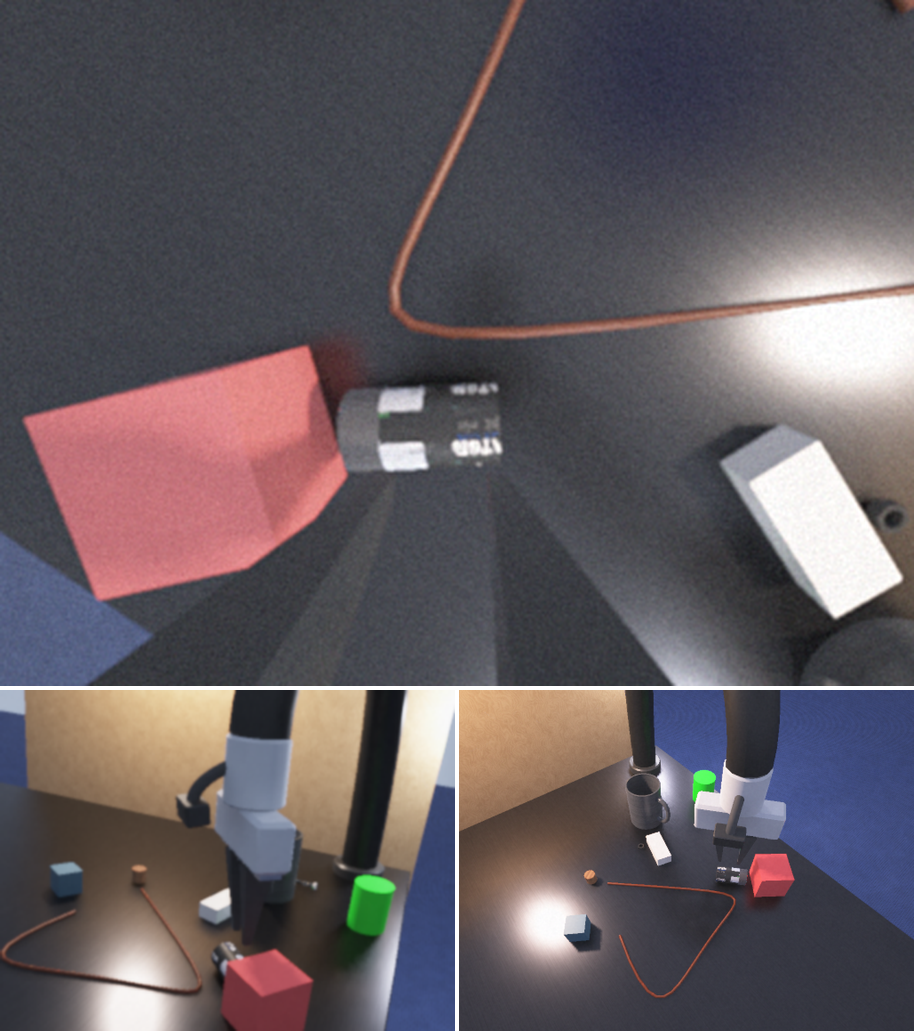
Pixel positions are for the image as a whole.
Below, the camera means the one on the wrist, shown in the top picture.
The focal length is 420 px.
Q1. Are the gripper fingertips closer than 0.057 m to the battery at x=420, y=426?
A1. Yes.

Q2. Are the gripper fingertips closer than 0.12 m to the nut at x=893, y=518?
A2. No.

